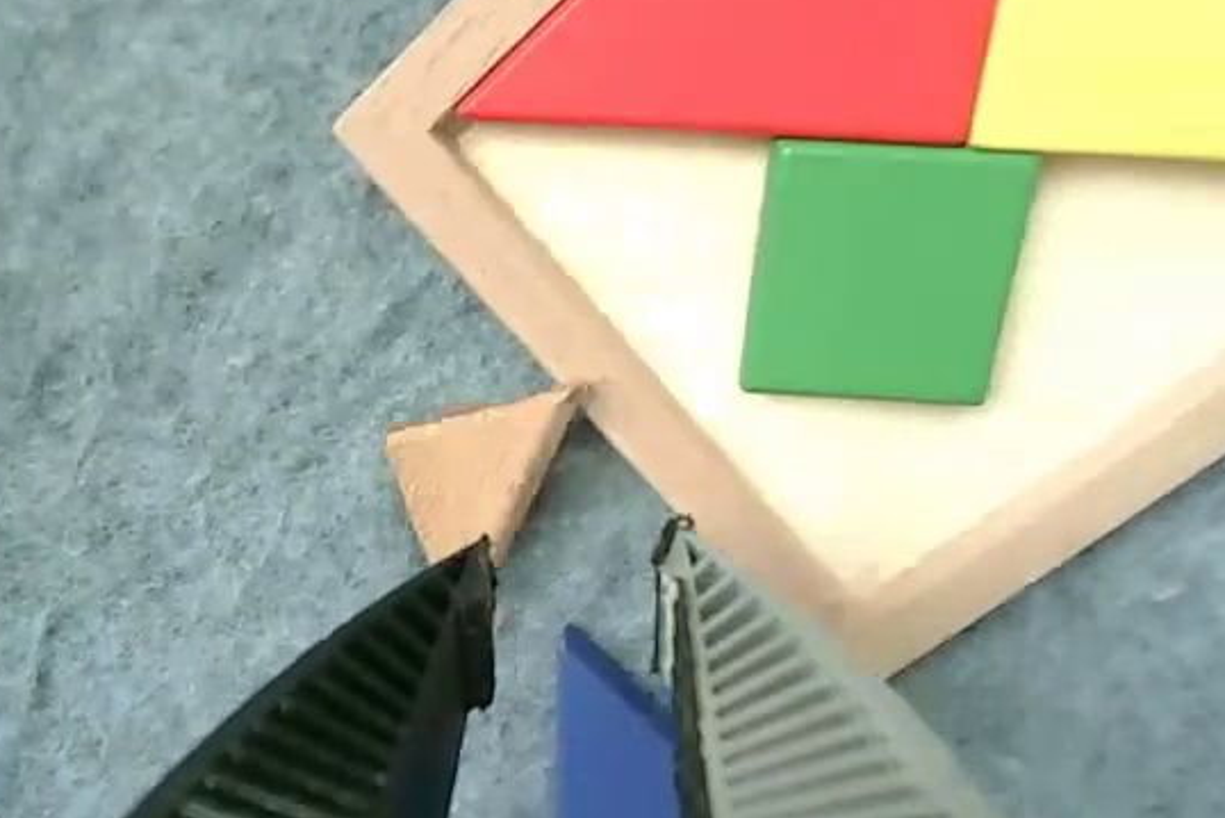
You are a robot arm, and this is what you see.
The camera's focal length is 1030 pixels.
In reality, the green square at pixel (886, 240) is 3.4 cm wide.
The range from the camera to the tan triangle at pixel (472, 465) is 15.5 cm.
